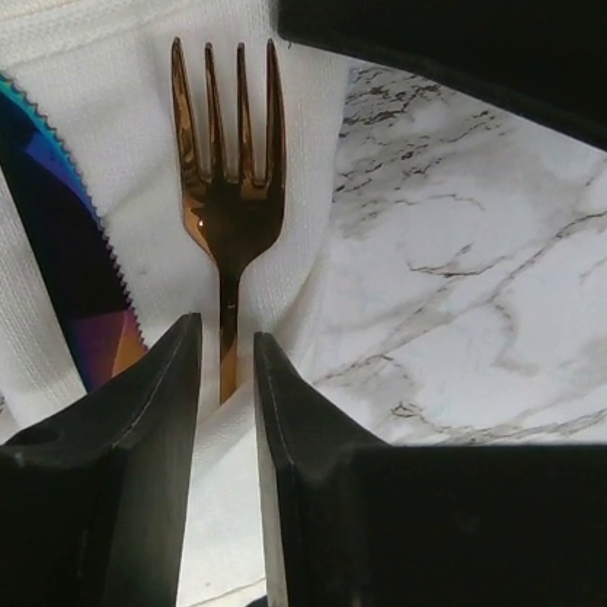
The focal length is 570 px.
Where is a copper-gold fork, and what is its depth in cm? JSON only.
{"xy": [230, 195], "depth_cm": 13.3}
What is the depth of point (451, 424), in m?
0.24
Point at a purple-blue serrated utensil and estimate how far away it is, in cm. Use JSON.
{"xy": [56, 229], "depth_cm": 12.8}
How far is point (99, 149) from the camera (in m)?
0.12
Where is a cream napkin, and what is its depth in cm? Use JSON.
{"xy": [143, 5], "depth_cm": 10.8}
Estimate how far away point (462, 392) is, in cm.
22.4
